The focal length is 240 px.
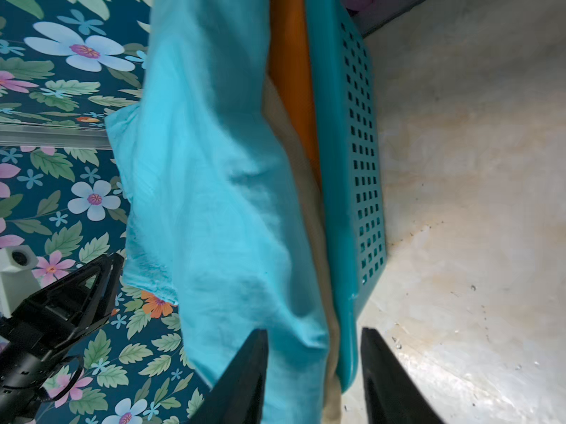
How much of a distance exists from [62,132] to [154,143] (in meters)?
0.54

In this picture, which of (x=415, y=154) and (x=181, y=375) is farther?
(x=181, y=375)

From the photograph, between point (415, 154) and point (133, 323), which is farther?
point (133, 323)

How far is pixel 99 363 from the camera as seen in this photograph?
613 mm

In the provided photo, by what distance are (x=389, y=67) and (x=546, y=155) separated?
122 mm

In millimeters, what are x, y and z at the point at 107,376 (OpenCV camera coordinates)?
(-427, 377, 624)

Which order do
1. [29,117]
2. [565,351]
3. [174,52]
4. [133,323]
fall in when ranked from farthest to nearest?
[133,323], [29,117], [565,351], [174,52]

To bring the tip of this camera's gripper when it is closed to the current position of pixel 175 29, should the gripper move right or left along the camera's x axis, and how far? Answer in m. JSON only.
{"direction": "left", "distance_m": 0.050}

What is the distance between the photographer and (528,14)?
12.6 centimetres

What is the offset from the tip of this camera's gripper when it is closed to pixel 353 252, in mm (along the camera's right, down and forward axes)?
(28, -30, 23)

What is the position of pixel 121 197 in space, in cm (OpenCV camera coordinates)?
(-39.3, -3.3, 61.6)

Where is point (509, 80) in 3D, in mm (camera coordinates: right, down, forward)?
(140, -76, 135)

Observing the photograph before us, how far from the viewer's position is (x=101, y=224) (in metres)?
0.60

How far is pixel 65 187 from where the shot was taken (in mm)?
557

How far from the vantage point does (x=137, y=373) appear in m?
0.66

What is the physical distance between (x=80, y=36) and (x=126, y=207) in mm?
435

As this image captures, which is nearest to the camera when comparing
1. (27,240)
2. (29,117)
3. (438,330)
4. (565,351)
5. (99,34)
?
(565,351)

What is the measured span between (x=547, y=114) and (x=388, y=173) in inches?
3.89

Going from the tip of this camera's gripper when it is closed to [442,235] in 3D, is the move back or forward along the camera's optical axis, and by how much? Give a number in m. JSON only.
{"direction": "forward", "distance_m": 0.077}

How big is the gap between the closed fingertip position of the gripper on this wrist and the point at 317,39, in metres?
0.13

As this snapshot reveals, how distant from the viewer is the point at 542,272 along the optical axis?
0.13 meters

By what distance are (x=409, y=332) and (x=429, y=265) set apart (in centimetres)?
6.1

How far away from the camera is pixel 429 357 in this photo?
0.621 feet

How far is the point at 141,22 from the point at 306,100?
0.745ft

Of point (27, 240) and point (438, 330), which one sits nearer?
point (438, 330)

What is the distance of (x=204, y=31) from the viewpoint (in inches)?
3.49

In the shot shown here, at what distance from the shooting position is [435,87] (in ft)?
0.54
